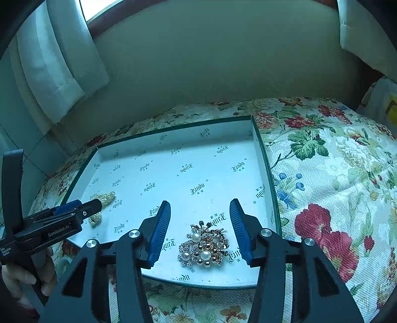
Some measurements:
From the camera, how far is the gold brooch at (205,249)? Use a full sentence.
Answer:
The gold brooch at (205,249) is at a depth of 12.3 centimetres.
What depth would a depth sensor at the camera report for the pale wall at (211,54)? Use a full sentence.
Answer:
The pale wall at (211,54) is at a depth of 34.3 centimetres.
Depth ordering question: point (206,181) in front of point (313,204) relative to the camera? Reply YES or NO.
Answer:
NO
Does point (242,294) appear deeper in the image than point (228,216)? Reply YES or NO.
Answer:
NO
Point (222,139) closer than 30 centimetres to the lens? Reply YES or NO.
Answer:
YES
